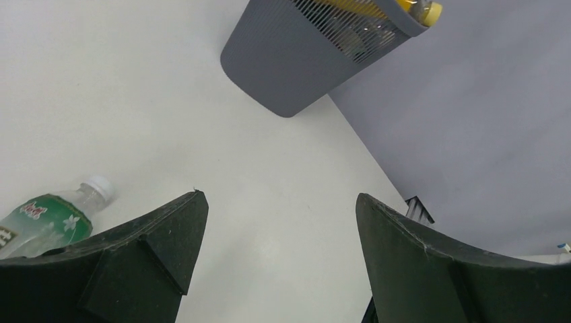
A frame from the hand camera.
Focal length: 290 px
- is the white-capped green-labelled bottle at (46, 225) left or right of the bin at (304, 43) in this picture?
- left
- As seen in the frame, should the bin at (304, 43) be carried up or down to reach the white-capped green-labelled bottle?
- down
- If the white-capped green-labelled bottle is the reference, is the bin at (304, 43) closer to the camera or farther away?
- farther
